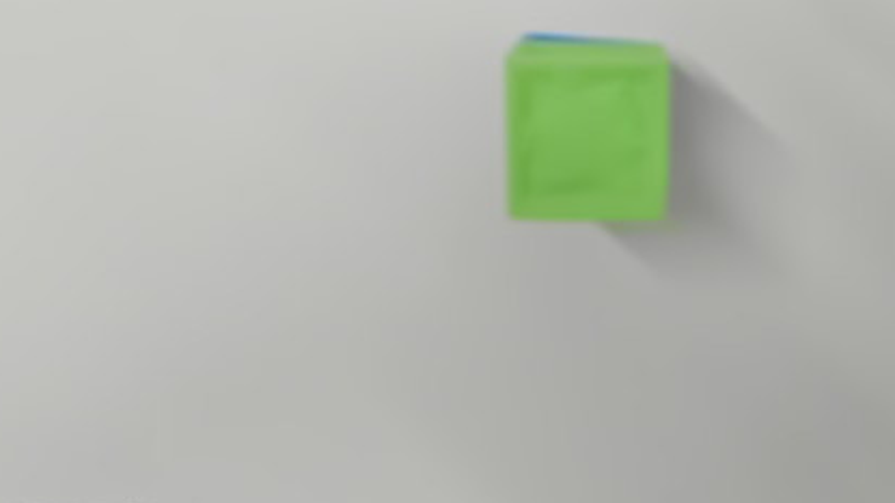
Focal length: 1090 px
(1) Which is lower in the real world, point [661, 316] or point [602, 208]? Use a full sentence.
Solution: The one that's lower is point [661, 316].
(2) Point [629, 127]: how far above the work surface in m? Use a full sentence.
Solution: Measured up from the work surface, point [629, 127] is at 0.097 meters.
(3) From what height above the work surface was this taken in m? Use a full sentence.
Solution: The lens's height over the work surface is 0.457 meters.
